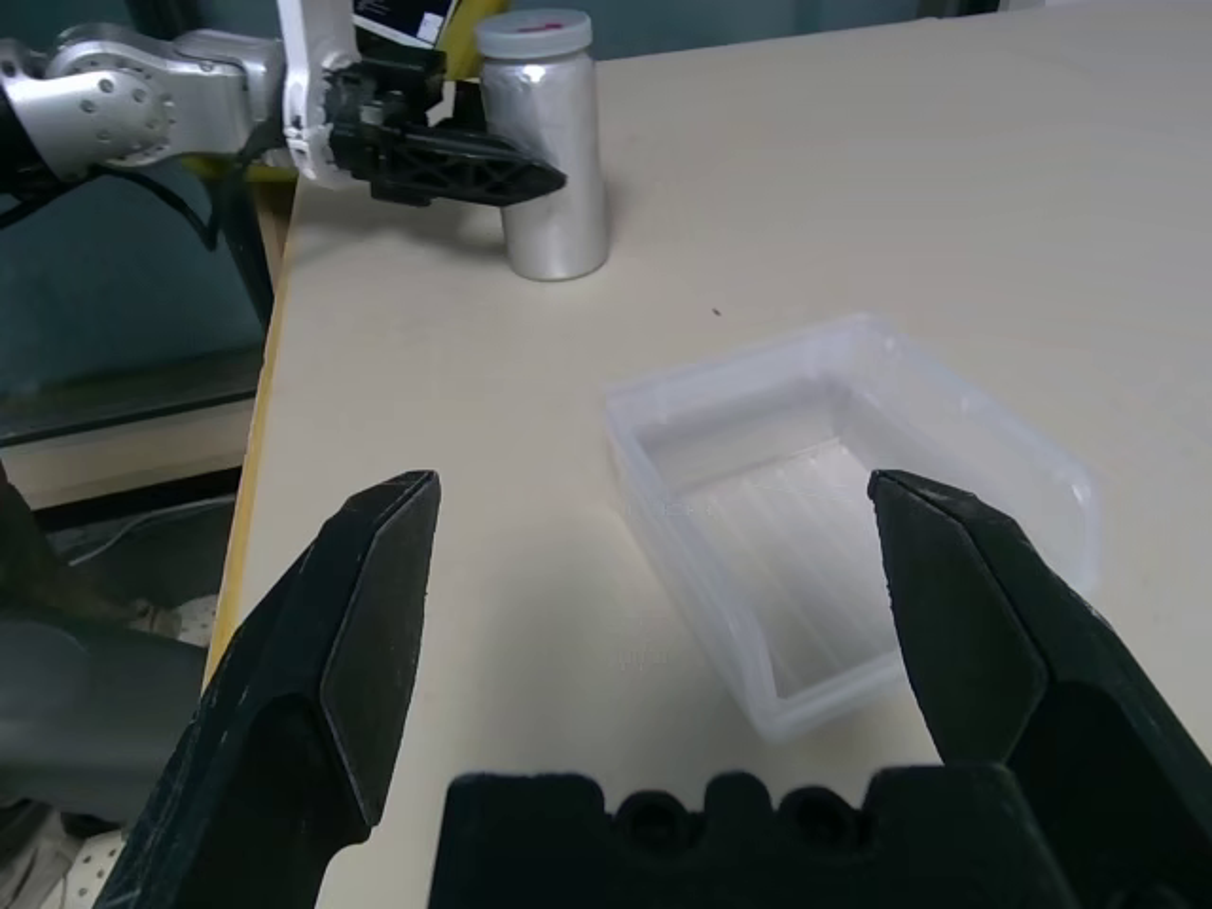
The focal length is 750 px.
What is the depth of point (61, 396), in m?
1.54
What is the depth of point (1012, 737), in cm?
8.3
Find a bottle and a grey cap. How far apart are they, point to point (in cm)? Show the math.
Bottle: pixel (536, 76), depth ≈ 32.4 cm
Grey cap: pixel (527, 33), depth ≈ 31.6 cm
Offset in the image plane ≈ 1.5 cm
Depth offset = 32.4 − 31.6 = 0.8 cm
Total distance = √(offset in the image plane² + depth offset²) = √(1.5² + 0.8²) = 1.7 cm
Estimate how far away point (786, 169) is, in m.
0.48
